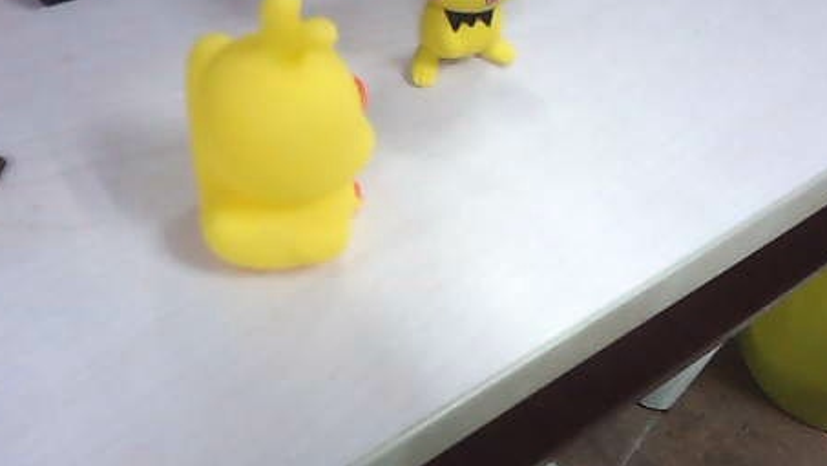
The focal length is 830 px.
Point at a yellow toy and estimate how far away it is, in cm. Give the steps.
Location: (283, 137)
Edges: (192, 138), (366, 117)
Size in pixels = sqrt((366 - 192)**2 + (138 - 117)**2) = 175 px
Physical size ~ 3.7 cm
Distance from the camera = focal length * physical size / size in pixels = 830 * 3.7 / 175 = 17.5 cm
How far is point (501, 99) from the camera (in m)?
0.228
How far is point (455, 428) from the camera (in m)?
0.179
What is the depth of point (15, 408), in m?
0.167
